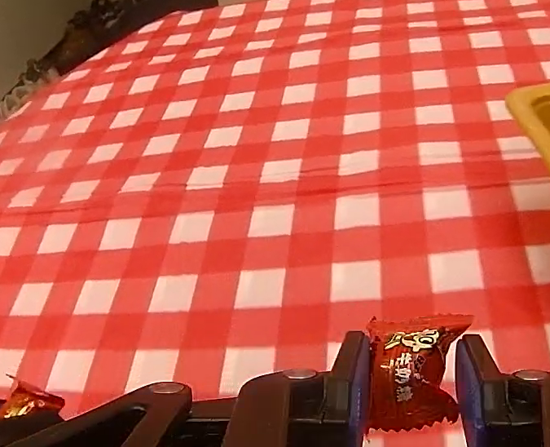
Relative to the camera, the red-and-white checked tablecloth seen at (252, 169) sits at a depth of 17.0 in.
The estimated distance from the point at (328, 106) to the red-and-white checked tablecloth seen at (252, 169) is 3.6 in.
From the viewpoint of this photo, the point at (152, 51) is 25.9 in away.
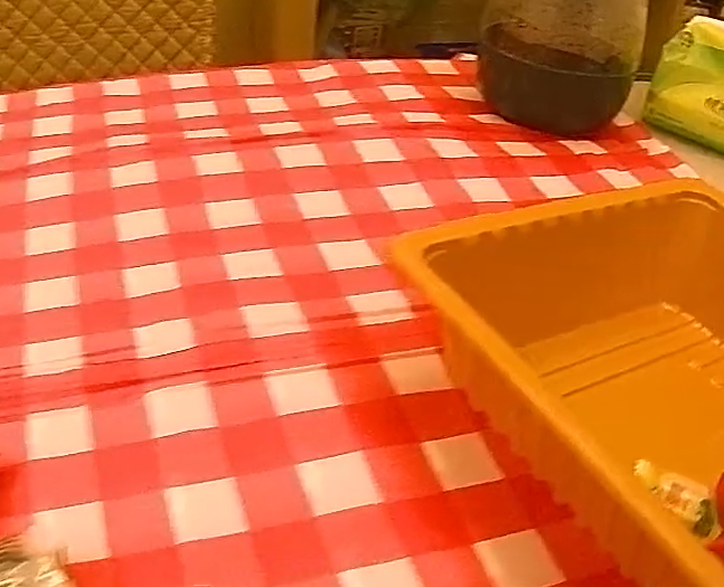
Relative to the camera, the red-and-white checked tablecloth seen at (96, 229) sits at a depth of 18.5 in.
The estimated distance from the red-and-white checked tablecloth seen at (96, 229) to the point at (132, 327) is 3.9 in.
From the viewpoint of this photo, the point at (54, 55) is 44.7 in away.
